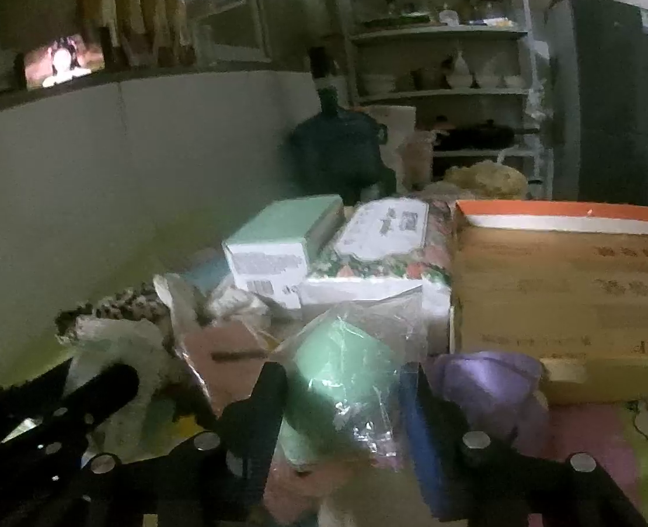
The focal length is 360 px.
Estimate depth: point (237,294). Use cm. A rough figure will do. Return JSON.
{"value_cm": 25}

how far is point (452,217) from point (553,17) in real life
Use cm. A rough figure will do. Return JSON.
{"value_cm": 202}

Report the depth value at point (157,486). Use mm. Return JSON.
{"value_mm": 63}

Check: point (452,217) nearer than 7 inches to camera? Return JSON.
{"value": false}

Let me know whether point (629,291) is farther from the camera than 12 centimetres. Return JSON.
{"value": true}

